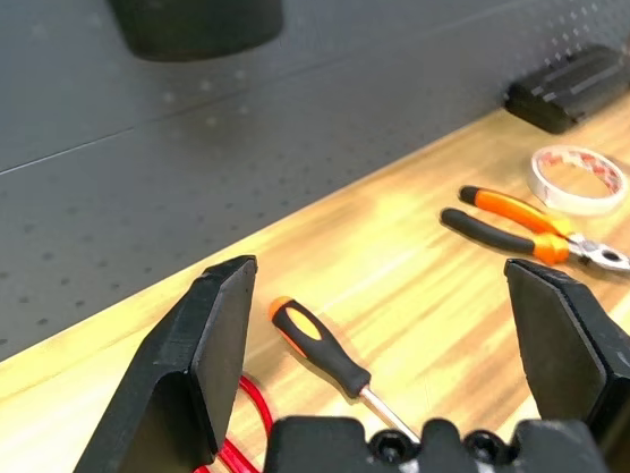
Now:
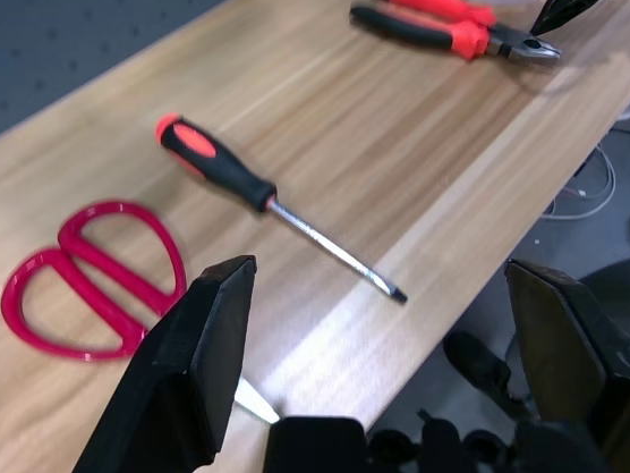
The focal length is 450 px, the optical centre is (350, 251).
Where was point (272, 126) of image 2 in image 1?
[368, 311]
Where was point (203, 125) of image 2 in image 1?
[307, 305]
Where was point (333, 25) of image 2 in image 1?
[427, 220]
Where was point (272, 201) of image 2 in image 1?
[366, 388]
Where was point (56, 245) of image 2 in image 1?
hidden
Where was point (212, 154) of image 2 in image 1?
[317, 339]
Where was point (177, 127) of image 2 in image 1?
[288, 310]
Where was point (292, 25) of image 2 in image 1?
[391, 218]
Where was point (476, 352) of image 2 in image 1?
out of view
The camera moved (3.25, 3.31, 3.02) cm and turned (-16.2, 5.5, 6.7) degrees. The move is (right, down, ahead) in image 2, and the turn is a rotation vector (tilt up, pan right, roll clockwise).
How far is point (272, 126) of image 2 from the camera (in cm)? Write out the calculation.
In image 1: (368, 311)
Lens distortion: small
Without the rotation = (368, 311) rotated by (16.2, -5.5, -6.7) degrees = (324, 183)
Shift in y = 183 − 126 = 57 px
Pixels from centre = 183 − 251 = -68 px
Depth = (focal length × move down − pixels from centre × move ahead) / shift = (450 × 3.31 − (-68) × 3.02) / 57 = (1489.5 − (-205.36)) / 57 = 1694.86 / 57 = 29.7 cm
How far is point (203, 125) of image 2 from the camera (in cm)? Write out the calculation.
In image 1: (307, 305)
Lens distortion: small
Without the rotation = (307, 305) rotated by (16.2, -5.5, -6.7) degrees = (262, 184)
Shift in x = 262 − 203 = 59 px
Pixels from centre = 262 − 350 = -88 px
Depth = (focal length × move right − pixels from centre × move ahead) / shift = (450 × 3.25 − (-88) × 3.02) / 59 = (1462.5 − (-265.76)) / 59 = 1728.26 / 59 = 29.3 cm
